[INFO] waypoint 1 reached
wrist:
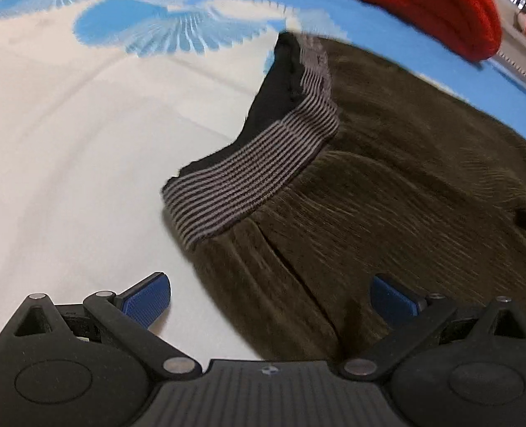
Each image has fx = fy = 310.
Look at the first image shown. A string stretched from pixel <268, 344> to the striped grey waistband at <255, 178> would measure 0.10 metres.
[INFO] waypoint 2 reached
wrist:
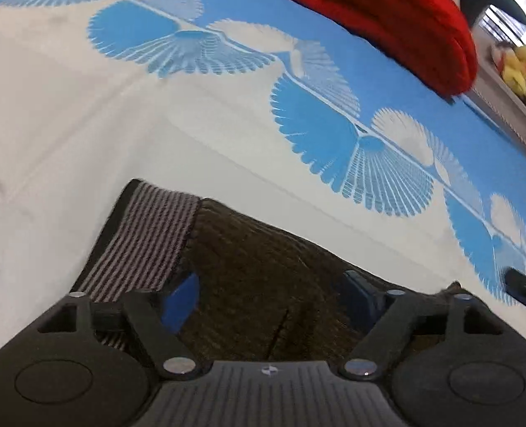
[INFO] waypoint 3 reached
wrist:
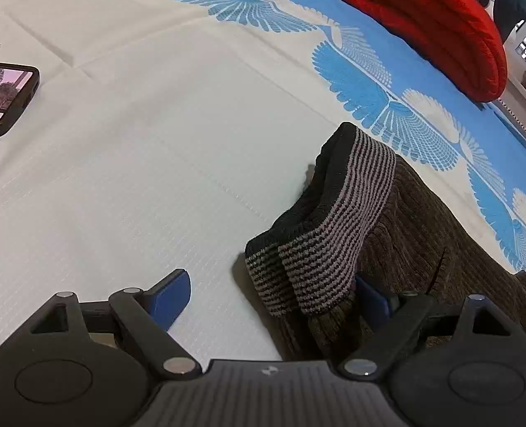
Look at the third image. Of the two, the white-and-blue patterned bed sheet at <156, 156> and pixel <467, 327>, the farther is the white-and-blue patterned bed sheet at <156, 156>.
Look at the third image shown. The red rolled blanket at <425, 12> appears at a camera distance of 0.60 metres.
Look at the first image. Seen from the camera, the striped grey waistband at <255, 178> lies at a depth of 0.20 metres.
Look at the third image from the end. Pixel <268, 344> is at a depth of 0.15 metres.
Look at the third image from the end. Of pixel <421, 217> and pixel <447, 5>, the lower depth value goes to pixel <421, 217>.
